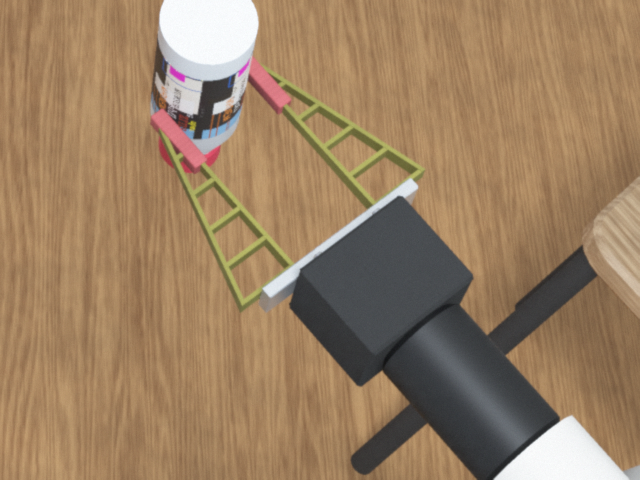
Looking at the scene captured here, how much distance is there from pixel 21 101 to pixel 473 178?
0.631 meters

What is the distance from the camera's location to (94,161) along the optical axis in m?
2.345

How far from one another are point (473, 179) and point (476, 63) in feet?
0.686

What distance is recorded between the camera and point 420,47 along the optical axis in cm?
276.2

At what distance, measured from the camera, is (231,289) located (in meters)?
0.920

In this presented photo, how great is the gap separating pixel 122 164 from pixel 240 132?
18.7 centimetres

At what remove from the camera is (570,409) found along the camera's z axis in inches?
99.68

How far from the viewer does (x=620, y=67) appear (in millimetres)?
2976

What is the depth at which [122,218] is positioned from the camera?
2320 millimetres

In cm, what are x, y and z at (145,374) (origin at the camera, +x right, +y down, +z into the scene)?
(-18.4, 14.2, 221.6)

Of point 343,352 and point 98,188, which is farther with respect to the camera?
point 98,188

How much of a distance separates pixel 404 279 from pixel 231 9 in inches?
5.45

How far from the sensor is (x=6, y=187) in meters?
2.256

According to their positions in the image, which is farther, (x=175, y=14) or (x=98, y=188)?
(x=98, y=188)

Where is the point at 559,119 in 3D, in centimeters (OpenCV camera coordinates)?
(32.4, -16.3, 283.5)

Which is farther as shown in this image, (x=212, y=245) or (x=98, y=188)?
(x=98, y=188)

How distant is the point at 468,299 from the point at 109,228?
0.485 m

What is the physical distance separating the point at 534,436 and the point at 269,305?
129 millimetres

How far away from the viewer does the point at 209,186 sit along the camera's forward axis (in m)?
0.936

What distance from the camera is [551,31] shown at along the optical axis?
2.936m

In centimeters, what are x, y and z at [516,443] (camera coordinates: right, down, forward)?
(8.3, 8.6, 88.5)
